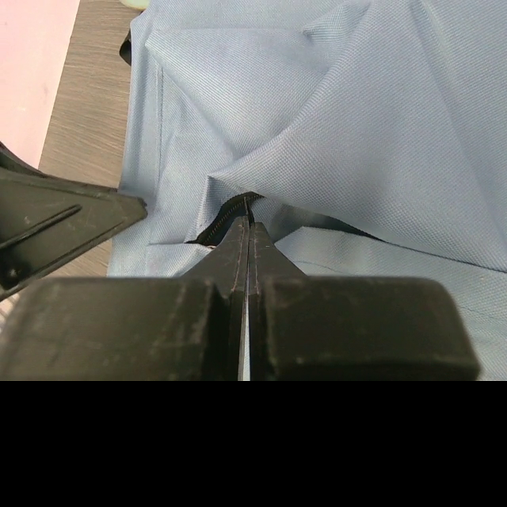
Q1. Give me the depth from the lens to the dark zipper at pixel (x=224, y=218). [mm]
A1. 166 millimeters

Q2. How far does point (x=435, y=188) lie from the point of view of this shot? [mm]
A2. 127 millimeters

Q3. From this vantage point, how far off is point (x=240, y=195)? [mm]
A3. 163 millimeters

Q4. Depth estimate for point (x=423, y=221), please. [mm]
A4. 124 millimeters

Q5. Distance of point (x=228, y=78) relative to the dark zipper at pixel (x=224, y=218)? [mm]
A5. 75 millimeters

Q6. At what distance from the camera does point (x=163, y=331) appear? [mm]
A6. 30 millimeters

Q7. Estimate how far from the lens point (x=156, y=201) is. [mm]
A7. 200 millimeters

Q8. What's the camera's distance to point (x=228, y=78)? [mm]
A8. 165 millimeters

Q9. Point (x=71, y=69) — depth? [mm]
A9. 462 millimeters

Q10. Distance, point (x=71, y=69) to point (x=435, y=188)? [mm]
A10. 518 millimeters

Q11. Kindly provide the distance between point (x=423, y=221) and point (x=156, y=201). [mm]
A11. 152 millimeters

